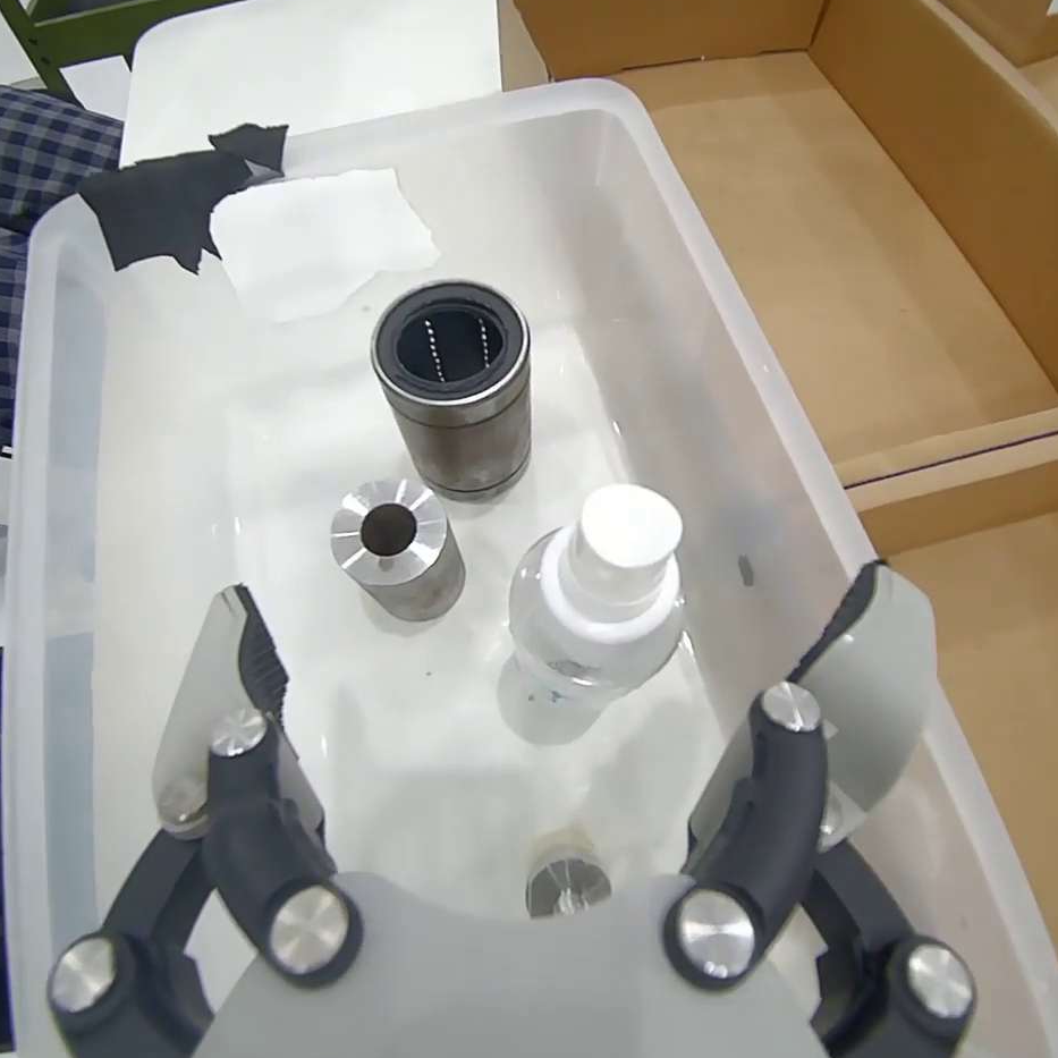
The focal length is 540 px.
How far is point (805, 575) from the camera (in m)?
0.133
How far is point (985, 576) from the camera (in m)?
0.218
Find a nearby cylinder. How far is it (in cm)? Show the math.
Position in the image: (395, 549)
Endpoints: (350, 576), (449, 526)
Size in pixels = sqrt((449 - 350)^2 + (576 - 526)^2) = 111 px
Actual size ≈ 3.4 cm
Distance = focal length * actual size / size in pixels = 540 * 3.4 / 111 = 16.5 cm
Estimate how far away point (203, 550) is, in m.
0.217
